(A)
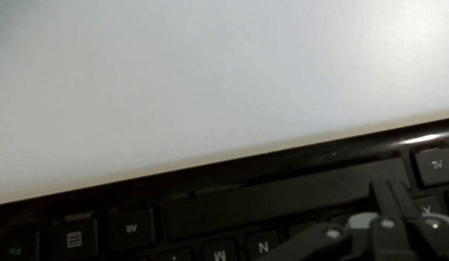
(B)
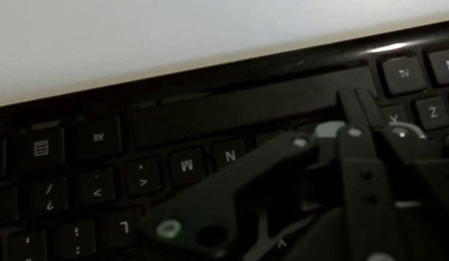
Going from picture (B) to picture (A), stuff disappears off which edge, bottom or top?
Bottom

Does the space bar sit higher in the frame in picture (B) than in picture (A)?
Yes

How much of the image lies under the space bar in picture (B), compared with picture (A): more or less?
More

